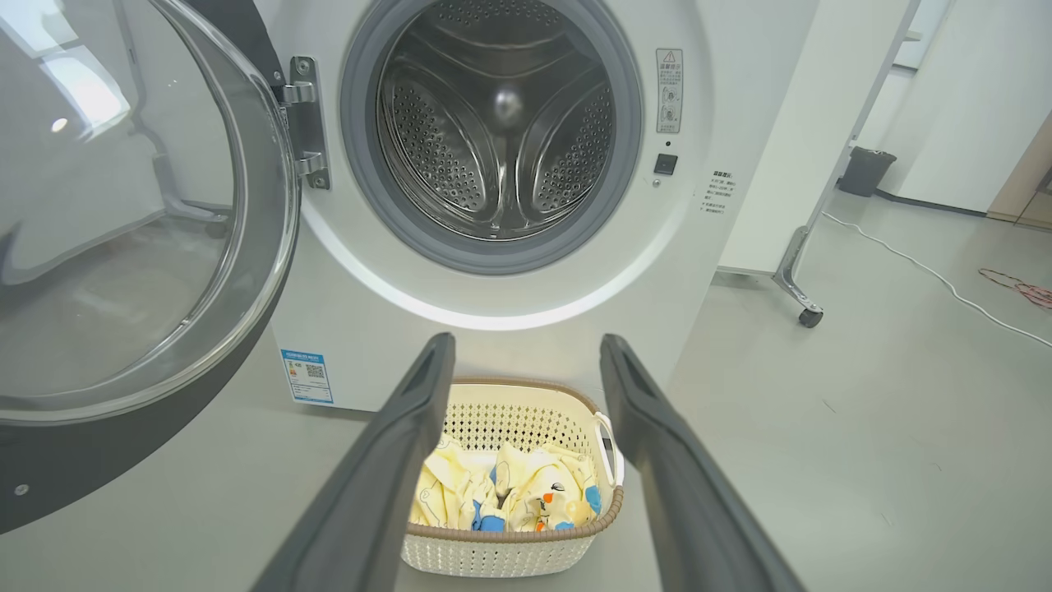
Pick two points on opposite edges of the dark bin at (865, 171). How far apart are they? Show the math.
Real size ≈ 27.7 cm
Edge pixels: (855, 194), (876, 150)
Apparent size = √((876 - 855)² + (194 - 150)²) = 49 px
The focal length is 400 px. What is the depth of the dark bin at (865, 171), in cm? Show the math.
Depth = focal length × real size / apparent size = 400 × 27.7 / 49 = 226.1 cm
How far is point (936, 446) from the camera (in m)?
0.768
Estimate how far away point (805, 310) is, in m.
1.110
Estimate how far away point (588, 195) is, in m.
0.467
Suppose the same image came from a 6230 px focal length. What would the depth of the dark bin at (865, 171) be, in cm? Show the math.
Depth = focal length × real size / apparent size = 6230 × 27.7 / 49 = 3521.9 cm
